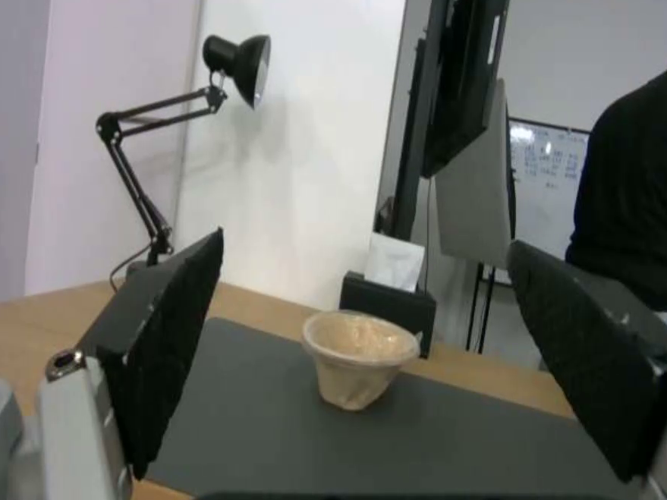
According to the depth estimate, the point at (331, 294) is 94.6 centimetres from the camera.
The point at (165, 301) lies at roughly 9.3 centimetres from the camera.
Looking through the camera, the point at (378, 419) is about 47.2 centimetres away.
